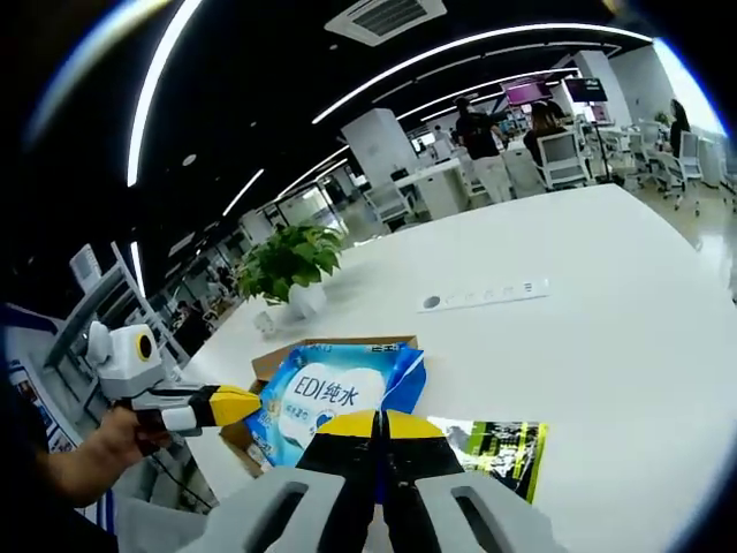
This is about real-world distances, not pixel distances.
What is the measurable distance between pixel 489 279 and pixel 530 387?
0.943ft

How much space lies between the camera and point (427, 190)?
2874 mm

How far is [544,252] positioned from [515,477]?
1.559 ft

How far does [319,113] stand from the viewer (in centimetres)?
325.9

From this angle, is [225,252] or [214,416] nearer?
[214,416]

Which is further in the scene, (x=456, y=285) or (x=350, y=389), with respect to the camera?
(x=456, y=285)

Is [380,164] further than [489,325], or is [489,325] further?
[380,164]

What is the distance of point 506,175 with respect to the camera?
2194mm

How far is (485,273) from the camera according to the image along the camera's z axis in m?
0.522

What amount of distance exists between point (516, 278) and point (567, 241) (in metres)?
0.190

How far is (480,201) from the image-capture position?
287.2 cm

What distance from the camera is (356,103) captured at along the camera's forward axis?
12.536ft

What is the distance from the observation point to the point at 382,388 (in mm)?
141

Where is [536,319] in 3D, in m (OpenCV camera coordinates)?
(0.259, 0.038, 0.344)

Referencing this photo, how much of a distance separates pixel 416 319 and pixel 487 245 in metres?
0.310

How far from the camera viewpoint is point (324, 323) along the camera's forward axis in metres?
0.714

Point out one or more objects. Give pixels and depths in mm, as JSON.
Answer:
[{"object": "green-black packet", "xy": [499, 449], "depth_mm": 217}]

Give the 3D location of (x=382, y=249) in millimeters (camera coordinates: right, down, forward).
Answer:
(13, -201, 1021)
